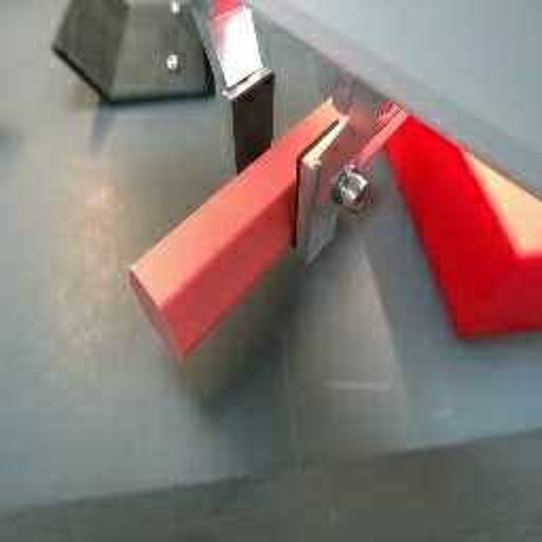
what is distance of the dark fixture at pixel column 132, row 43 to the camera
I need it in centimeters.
27.7 centimetres
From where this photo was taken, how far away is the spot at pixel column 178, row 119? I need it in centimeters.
23.9 centimetres
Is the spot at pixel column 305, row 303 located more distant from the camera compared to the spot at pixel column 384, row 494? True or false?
true
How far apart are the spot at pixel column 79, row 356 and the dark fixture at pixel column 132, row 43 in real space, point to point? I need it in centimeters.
21.6 centimetres
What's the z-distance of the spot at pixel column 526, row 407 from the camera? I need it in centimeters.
14.3 centimetres
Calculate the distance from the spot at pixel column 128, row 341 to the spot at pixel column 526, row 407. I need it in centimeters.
18.1 centimetres
